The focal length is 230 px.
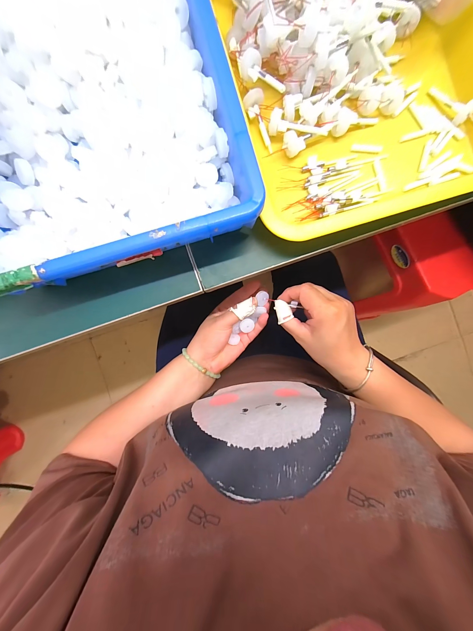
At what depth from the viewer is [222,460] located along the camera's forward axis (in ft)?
0.629

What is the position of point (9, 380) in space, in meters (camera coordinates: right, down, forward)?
(-0.923, 0.265, 0.924)

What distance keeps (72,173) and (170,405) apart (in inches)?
10.70

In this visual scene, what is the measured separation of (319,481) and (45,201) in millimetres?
344

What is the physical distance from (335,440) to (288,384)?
94mm

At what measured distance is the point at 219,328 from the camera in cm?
30.5

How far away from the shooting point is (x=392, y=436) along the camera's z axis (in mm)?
203

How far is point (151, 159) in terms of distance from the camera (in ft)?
0.689

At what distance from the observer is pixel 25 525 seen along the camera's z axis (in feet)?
0.644

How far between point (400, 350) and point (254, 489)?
103.9cm

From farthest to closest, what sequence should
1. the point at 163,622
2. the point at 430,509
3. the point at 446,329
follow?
the point at 446,329 → the point at 430,509 → the point at 163,622

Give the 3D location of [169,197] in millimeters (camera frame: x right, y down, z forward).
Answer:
(-63, -111, 214)

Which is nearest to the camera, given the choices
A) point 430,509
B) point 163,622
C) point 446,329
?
point 163,622

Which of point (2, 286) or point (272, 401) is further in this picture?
point (272, 401)

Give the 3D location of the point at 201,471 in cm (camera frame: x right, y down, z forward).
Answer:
(-2.8, 12.6, 18.5)

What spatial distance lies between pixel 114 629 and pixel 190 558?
1.83 inches

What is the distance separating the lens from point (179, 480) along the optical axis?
0.180 m

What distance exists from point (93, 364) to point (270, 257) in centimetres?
98.9

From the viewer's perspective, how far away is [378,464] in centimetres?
18.7

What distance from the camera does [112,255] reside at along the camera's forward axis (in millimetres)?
174

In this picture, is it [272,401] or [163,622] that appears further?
[272,401]

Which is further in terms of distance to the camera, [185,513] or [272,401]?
[272,401]

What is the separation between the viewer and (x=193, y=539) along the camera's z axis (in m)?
0.161
